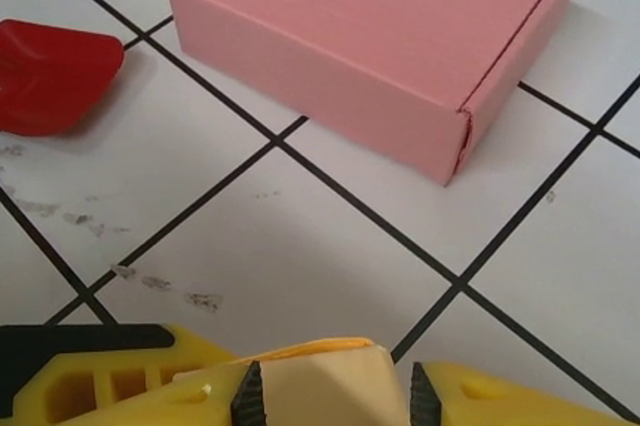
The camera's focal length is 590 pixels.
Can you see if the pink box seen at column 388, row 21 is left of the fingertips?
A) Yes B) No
B
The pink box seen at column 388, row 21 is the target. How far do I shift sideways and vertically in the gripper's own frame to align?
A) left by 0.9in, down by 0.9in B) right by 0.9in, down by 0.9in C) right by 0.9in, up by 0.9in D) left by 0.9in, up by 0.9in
C
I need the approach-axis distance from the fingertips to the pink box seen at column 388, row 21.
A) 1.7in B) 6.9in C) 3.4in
B
